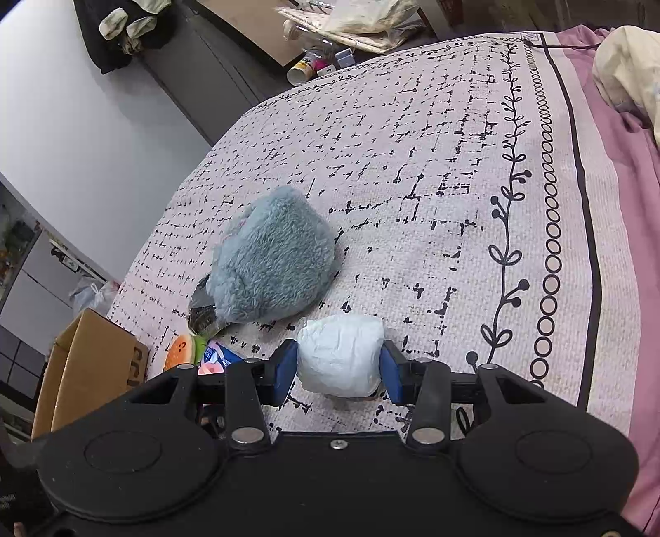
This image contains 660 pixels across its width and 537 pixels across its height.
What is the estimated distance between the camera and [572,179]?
0.513ft

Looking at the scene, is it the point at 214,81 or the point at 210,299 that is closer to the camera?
the point at 210,299

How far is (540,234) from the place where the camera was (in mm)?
146

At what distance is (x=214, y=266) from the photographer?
0.187 metres

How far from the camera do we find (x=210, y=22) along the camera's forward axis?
1.885 feet

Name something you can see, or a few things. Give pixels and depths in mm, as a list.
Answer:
- patterned bed [413,144]: 245 mm

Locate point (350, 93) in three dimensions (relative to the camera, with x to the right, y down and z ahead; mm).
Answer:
(18, -272, 411)

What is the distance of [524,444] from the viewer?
0.047 m

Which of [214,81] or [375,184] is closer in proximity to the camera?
[375,184]

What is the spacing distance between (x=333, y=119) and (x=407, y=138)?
165 mm

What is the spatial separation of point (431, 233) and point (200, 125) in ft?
5.530

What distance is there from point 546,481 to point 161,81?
1.827 m

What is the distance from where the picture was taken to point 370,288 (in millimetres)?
180

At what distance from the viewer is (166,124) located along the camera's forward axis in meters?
1.288

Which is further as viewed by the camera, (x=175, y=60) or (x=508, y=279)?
(x=175, y=60)

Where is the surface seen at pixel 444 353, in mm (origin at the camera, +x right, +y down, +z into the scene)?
(51, 40, 141)

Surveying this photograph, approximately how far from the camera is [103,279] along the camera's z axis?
1192mm

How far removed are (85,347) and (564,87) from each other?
0.548m
